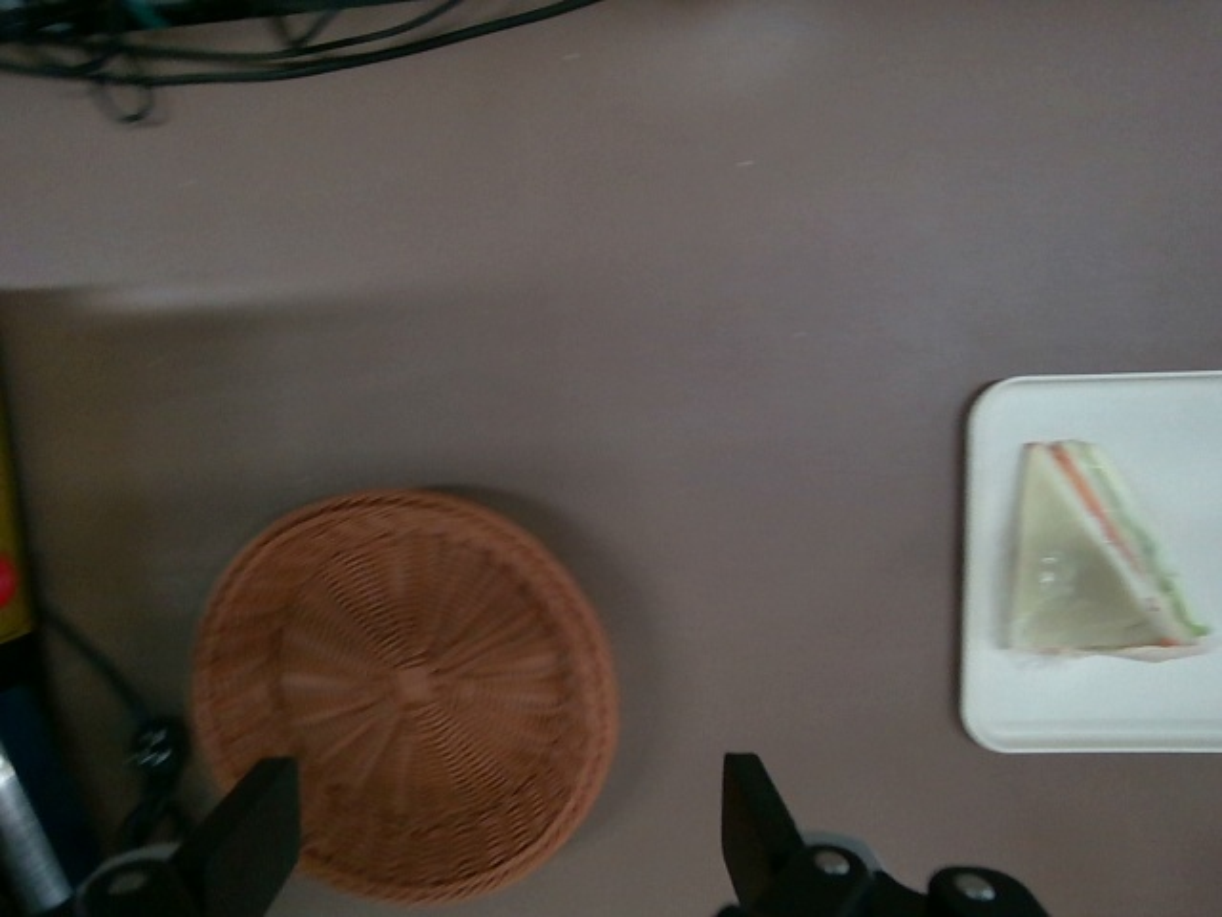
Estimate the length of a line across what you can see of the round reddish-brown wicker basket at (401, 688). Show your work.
Actual size ~ 29.2 cm
Edges: (254, 541), (558, 844)
Apparent size = sqrt((558 - 254)**2 + (844 - 541)**2) = 429 px
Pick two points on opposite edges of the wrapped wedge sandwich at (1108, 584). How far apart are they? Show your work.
Actual size ~ 13.3 cm
Edges: (1107, 653), (1111, 466)
Apparent size = sqrt((1111 - 1107)**2 + (653 - 466)**2) = 187 px
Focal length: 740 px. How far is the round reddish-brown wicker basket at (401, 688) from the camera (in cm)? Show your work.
Depth = focal length * actual size / apparent size = 740 * 29.2 / 429 = 50.4 cm
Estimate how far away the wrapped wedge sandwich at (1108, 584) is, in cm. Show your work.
Depth = focal length * actual size / apparent size = 740 * 13.3 / 187 = 52.6 cm
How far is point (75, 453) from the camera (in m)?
0.550
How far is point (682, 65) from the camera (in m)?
0.509
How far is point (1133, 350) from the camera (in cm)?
50.8
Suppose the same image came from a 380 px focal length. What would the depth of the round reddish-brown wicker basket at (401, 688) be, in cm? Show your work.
Depth = focal length * actual size / apparent size = 380 * 29.2 / 429 = 25.9 cm
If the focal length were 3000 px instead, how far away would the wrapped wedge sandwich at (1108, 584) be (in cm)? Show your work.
Depth = focal length * actual size / apparent size = 3000 * 13.3 / 187 = 213.4 cm
